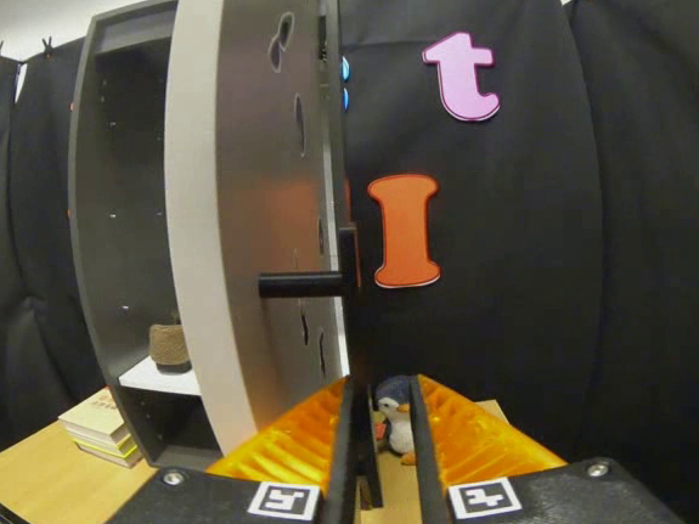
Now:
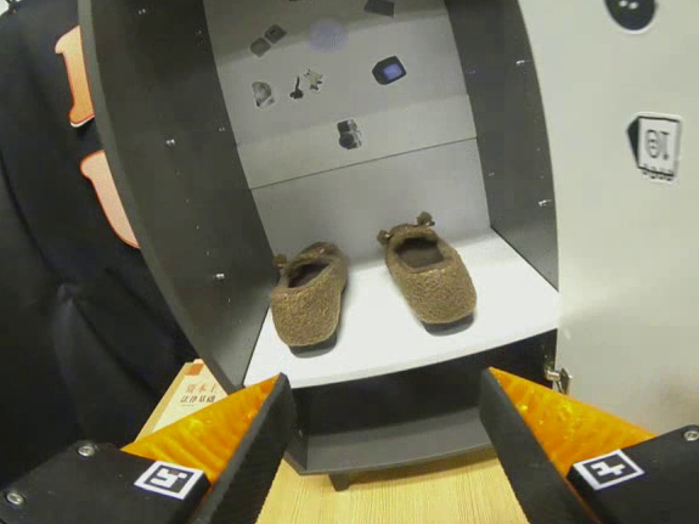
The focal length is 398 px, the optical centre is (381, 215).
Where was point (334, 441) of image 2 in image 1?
[178, 451]
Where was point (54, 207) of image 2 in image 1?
[40, 233]
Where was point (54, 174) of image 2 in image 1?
[47, 205]
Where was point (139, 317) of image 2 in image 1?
[82, 342]
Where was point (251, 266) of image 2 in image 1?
[153, 310]
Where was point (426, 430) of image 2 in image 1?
hidden
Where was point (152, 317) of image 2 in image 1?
[92, 345]
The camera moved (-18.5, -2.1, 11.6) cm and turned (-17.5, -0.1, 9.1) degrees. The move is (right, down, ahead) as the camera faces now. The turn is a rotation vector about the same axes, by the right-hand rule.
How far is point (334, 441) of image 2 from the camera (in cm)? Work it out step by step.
In image 1: (178, 451)
Lens distortion: too large to triangulate
Depth by eye ≈ 44.2 cm
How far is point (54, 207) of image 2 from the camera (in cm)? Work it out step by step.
In image 1: (40, 233)
Lens distortion: too large to triangulate
Depth by eye ≈ 68.8 cm
